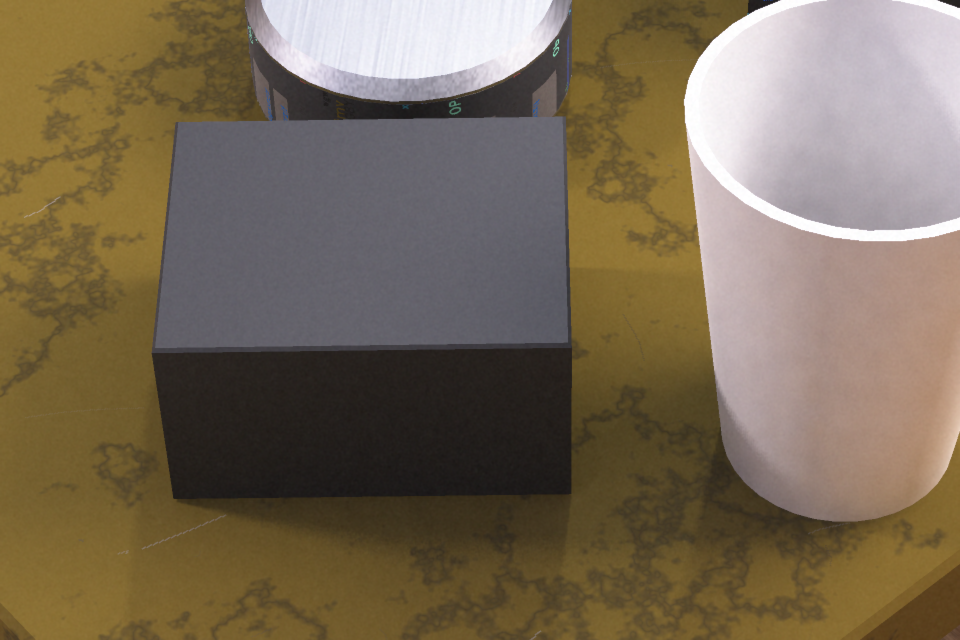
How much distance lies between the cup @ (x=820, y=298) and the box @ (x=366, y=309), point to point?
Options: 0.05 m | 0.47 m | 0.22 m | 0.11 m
0.11 m
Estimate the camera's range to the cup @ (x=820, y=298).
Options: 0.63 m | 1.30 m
0.63 m
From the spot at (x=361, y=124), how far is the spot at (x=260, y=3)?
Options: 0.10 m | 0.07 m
0.07 m
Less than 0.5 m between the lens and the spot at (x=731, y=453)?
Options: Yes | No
No
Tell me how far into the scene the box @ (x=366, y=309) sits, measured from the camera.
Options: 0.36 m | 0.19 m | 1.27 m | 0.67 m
0.67 m
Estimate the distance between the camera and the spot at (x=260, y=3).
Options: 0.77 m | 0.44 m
0.77 m
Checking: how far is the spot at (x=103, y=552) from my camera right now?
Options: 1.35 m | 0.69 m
0.69 m
